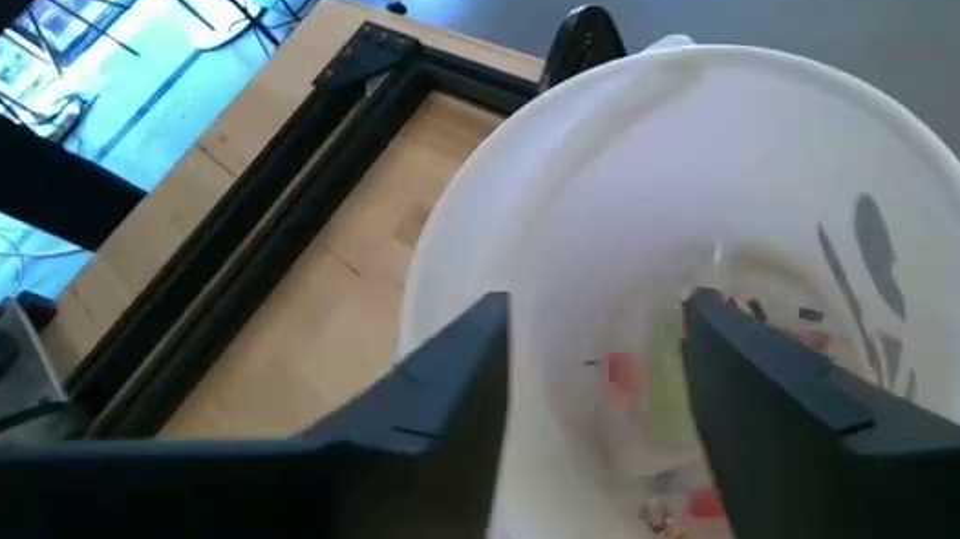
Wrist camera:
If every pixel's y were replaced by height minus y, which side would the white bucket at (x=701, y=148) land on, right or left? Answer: Right.
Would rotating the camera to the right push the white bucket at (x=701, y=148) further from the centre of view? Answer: No.
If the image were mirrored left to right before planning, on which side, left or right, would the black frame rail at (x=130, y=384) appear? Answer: Right.
